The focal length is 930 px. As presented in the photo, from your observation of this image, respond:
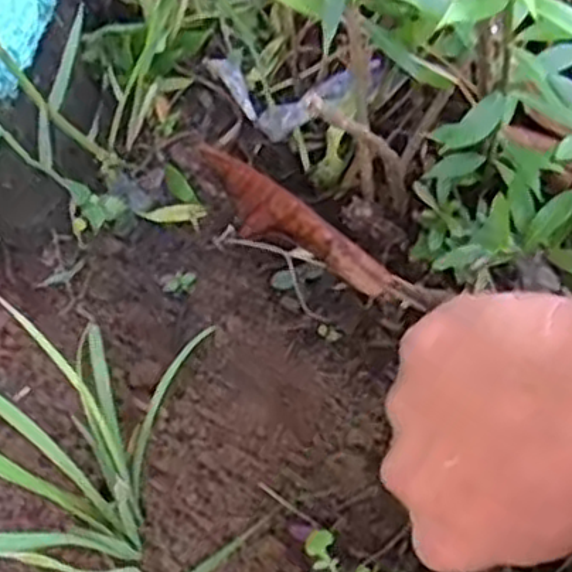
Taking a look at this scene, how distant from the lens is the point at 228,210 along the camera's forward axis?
617 millimetres

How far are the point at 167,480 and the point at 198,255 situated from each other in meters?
0.152

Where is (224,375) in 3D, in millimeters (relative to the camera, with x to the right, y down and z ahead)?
(-39, 56, 593)

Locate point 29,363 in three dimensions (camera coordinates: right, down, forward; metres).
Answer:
(-0.160, 0.048, 0.589)

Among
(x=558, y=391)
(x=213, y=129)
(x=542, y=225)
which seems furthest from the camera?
(x=213, y=129)

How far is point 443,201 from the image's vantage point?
1.755 feet

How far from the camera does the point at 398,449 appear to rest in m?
0.284

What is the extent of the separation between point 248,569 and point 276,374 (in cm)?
12.3

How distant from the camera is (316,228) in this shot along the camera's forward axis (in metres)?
0.550

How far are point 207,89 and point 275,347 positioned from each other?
0.194 meters

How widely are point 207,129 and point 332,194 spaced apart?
0.105 meters

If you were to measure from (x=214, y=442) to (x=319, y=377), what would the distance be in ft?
0.241

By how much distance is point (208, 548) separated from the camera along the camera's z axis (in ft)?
1.663

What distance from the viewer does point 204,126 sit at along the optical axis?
64.9 centimetres

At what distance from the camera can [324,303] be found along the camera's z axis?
581 millimetres

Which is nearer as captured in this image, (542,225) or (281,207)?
(542,225)

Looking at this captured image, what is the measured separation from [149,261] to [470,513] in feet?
1.258

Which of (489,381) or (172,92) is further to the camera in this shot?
(172,92)

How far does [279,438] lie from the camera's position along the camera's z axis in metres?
0.576

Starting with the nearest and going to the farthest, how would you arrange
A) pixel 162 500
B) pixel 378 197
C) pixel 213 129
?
pixel 162 500
pixel 378 197
pixel 213 129

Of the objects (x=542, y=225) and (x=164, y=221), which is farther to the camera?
(x=164, y=221)

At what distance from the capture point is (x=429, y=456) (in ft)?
0.903

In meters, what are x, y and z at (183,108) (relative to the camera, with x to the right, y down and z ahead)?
(-0.072, -0.125, 0.652)
